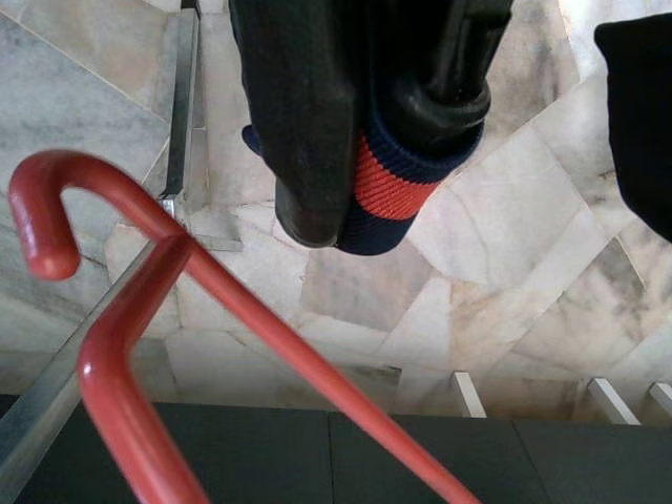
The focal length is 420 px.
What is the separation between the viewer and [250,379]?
993 mm

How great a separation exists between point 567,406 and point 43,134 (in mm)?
1346

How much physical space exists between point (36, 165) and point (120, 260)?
82.7 centimetres

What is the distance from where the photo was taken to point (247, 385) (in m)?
1.00

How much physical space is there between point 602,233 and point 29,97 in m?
1.07

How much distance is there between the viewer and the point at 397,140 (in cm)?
6.1

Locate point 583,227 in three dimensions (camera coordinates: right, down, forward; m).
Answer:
(0.509, -0.059, 0.858)

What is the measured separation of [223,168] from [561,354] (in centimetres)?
90.5

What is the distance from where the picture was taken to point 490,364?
1037 millimetres

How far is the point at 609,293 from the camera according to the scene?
948 mm

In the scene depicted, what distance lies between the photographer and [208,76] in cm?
65.7

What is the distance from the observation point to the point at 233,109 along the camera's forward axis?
2.249ft

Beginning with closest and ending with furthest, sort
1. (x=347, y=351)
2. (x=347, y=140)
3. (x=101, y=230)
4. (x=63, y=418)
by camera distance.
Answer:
(x=347, y=140)
(x=63, y=418)
(x=101, y=230)
(x=347, y=351)

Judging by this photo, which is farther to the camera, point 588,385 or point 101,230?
point 588,385

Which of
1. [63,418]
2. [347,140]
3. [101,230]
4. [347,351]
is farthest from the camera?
[347,351]

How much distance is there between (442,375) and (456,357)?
0.213ft

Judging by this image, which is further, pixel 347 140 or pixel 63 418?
pixel 63 418

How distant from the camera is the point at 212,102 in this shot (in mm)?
676

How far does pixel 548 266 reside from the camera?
898 millimetres

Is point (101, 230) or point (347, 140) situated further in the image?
point (101, 230)

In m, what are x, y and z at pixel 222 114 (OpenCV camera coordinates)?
(-0.186, -0.231, 0.688)

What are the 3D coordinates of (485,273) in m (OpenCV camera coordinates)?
(0.319, 0.037, 0.893)

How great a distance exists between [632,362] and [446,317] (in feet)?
1.77
